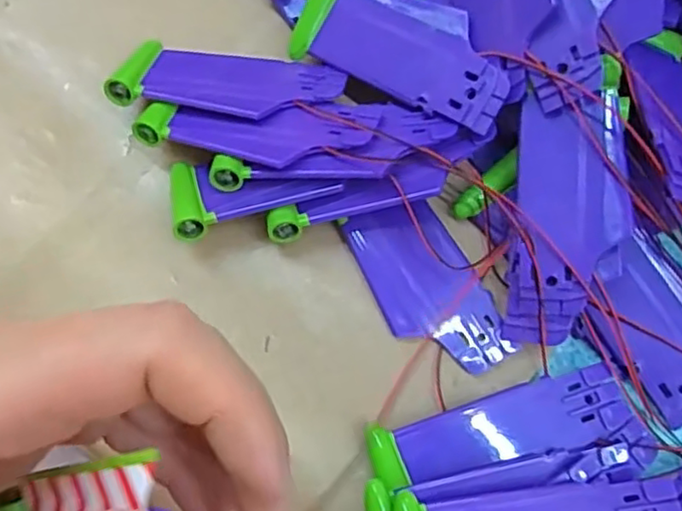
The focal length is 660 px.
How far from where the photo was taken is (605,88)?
0.753 feet

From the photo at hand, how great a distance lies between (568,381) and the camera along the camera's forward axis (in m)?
0.232

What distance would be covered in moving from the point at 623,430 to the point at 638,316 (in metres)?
0.040

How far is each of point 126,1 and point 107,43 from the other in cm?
2.2

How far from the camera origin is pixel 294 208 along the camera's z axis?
243mm

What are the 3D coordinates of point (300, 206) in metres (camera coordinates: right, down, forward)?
(-0.015, -0.018, 0.243)

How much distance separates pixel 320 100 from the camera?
25.2 centimetres

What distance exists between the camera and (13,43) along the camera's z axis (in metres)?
0.291

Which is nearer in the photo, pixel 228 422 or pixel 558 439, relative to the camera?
pixel 228 422

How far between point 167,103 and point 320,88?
0.197ft

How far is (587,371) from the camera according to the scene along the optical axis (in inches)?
9.23

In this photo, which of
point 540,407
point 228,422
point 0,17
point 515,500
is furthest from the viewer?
point 0,17

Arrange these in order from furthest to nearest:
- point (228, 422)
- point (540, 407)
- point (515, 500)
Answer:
point (540, 407)
point (515, 500)
point (228, 422)

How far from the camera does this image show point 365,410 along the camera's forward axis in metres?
0.239

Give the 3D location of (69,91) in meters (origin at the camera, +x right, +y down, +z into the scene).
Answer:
(-0.116, -0.070, 0.282)

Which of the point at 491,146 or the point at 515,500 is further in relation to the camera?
the point at 491,146

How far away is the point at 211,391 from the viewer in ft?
0.420

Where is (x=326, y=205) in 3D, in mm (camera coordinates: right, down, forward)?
(-5, -18, 243)

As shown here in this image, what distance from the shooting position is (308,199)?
0.794 ft

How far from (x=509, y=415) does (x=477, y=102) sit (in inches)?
4.37

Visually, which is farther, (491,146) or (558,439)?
(491,146)

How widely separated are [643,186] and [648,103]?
0.113 feet
